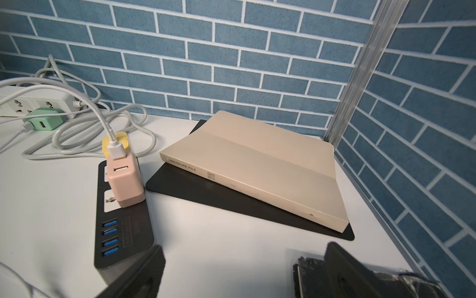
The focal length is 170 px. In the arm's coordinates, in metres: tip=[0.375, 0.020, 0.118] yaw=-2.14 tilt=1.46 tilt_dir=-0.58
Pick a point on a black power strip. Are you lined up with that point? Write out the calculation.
Black power strip: pixel (123, 232)
Spot straight below the gripper: below the image
Error right in the image ≈ -0.109 m
Error up in the image ≈ 0.046 m
Image right, in the arm's axes = (cos(yaw), sin(yaw)) = (cos(-2.14), sin(-2.14)) = (-0.539, -0.842)
Image up, in the arm's axes = (-sin(yaw), cos(yaw)) = (0.842, -0.539)
Move = error right × image right + error up × image up = -0.109 × (-0.539, -0.842) + 0.046 × (0.842, -0.539) = (0.097, 0.067) m
New position = tip + move = (0.375, 0.020) + (0.097, 0.067) = (0.472, 0.087) m
Distance to move = √(0.097² + 0.067²) = 0.118 m
Lined up (within 0.02 m)? 0.118 ≥ 0.02, so no
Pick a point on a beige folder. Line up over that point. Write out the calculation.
Beige folder: pixel (257, 165)
Spot straight below the gripper: below the image
Error right in the image ≈ 0.042 m
Error up in the image ≈ 0.190 m
Image right, in the arm's axes = (cos(yaw), sin(yaw)) = (cos(-2.14), sin(-2.14)) = (-0.539, -0.842)
Image up, in the arm's axes = (-sin(yaw), cos(yaw)) = (0.842, -0.539)
Move = error right × image right + error up × image up = 0.042 × (-0.539, -0.842) + 0.190 × (0.842, -0.539) = (0.137, -0.138) m
New position = tip + move = (0.375, 0.020) + (0.137, -0.138) = (0.512, -0.118) m
Distance to move = √(0.137² + (-0.138)²) = 0.194 m
Already lined up (within 0.02 m)? 0.194 ≥ 0.02, so no
